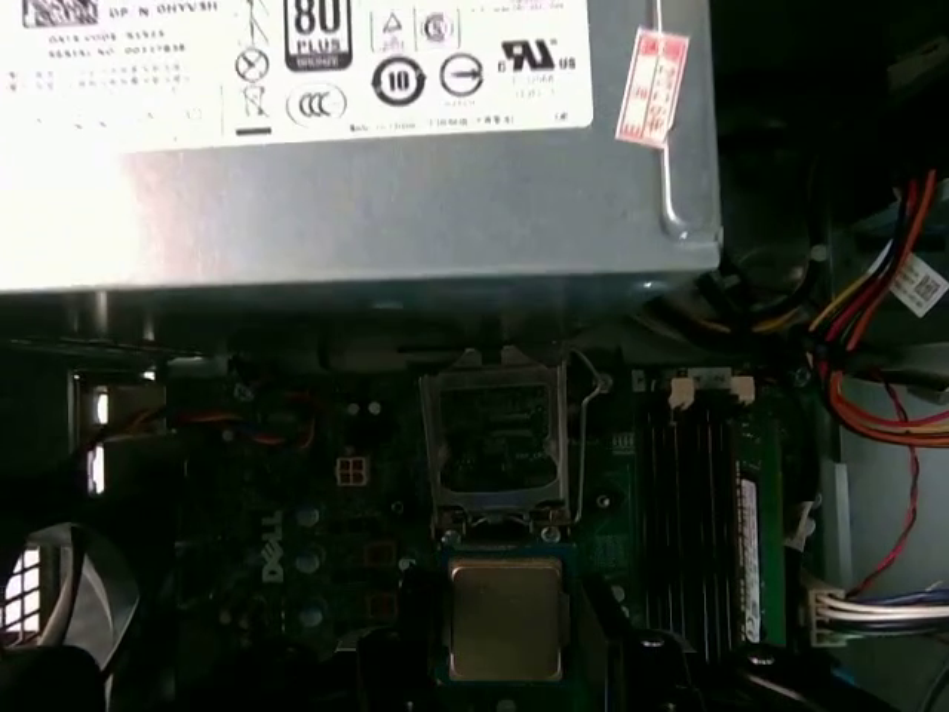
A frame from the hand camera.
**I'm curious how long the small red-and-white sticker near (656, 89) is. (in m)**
0.015 m.

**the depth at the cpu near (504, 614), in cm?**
15.0 cm.

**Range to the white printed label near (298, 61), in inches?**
3.0 in.

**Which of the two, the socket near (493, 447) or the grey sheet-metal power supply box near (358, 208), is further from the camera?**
The socket.

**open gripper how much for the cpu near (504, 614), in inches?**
1.2 in.

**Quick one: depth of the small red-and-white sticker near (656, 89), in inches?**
3.0 in.

